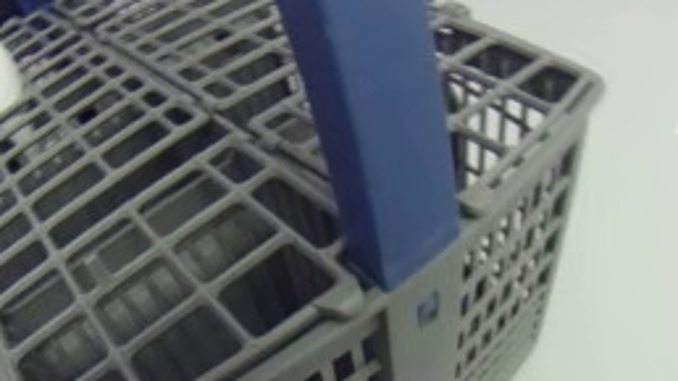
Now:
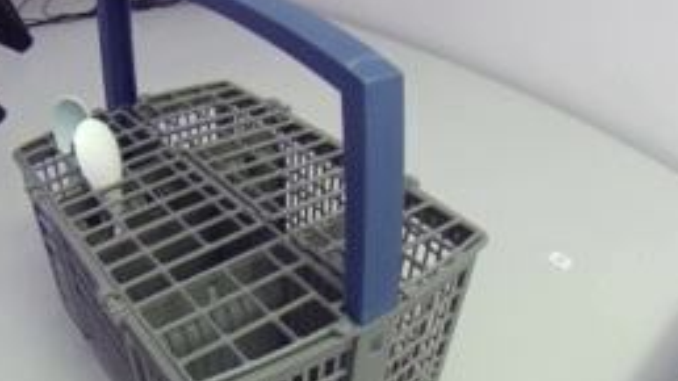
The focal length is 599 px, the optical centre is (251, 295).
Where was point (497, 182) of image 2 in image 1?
[604, 34]
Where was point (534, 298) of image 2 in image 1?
[670, 187]
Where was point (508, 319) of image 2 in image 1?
[638, 219]
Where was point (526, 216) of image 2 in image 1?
[647, 75]
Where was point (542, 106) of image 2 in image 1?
out of view
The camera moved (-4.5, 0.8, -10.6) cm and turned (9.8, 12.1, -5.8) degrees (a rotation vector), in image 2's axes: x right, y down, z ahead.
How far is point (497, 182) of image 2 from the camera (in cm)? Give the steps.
Match in image 1: (604, 34)
Lens distortion: too large to triangulate
Depth by eye ≈ 49.3 cm
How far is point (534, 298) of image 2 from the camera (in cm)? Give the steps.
Match in image 1: (670, 187)
Lens distortion: too large to triangulate
Depth by eye ≈ 38.5 cm
